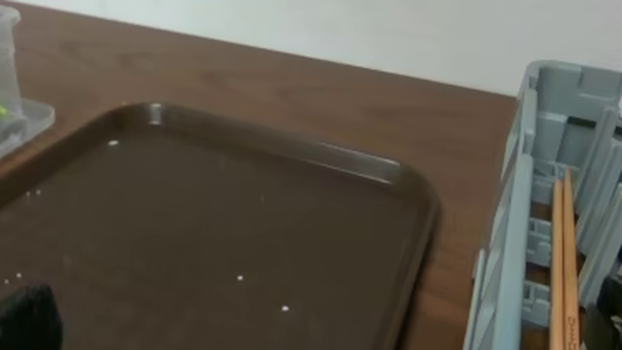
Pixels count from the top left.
Input: Report the depth value at the surface at x=433, y=155. Reply in plain English.
Output: The estimated depth of the surface at x=433, y=155 from the camera is 480 millimeters.
Input: In terms of depth, which comes first from the camera: the surface at x=515, y=10 or the surface at x=621, y=294? Reply in plain English.
Output: In the depth comparison of the surface at x=515, y=10 and the surface at x=621, y=294, the closer one is the surface at x=621, y=294.
Input: Check if the surface at x=334, y=347 is closer to camera than the surface at x=558, y=249.
Output: Yes.
Input: Work out whether the surface at x=322, y=335 or the surface at x=359, y=7 is the more distant one. Reply in plain English.
Output: Of the surface at x=322, y=335 and the surface at x=359, y=7, the one farther from the camera is the surface at x=359, y=7.
Input: Give the 3D distance separating the surface at x=433, y=155 and the surface at x=334, y=347. Reply in plain English.
Output: Straight-line distance, the surface at x=433, y=155 to the surface at x=334, y=347: 231 millimeters.
Input: Can you measure the surface at x=621, y=294 to the surface at x=322, y=335? Reply in plain English.
Output: As the crow flies, the surface at x=621, y=294 to the surface at x=322, y=335 is 235 millimeters.
